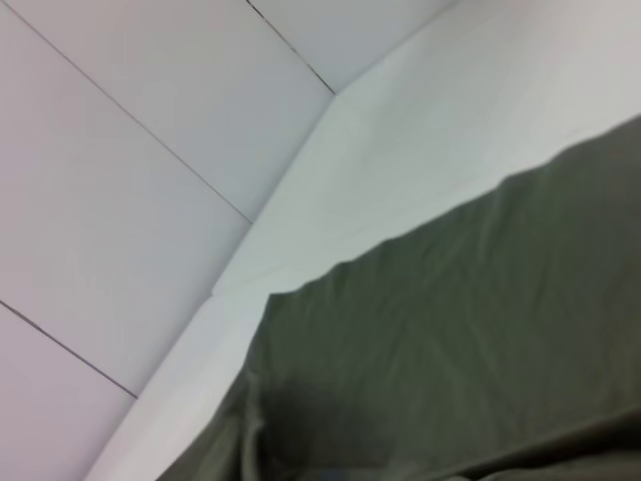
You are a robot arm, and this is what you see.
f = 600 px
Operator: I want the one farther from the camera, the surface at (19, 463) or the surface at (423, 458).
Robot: the surface at (19, 463)
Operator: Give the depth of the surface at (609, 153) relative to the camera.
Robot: 0.455 m
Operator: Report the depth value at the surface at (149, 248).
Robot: 1.076 m
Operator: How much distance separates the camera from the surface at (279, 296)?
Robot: 0.786 m
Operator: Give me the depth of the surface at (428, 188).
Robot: 0.664 m
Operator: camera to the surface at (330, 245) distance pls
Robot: 0.784 m
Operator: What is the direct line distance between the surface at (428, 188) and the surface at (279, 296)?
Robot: 0.246 m
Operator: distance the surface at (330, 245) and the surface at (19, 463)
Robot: 0.559 m
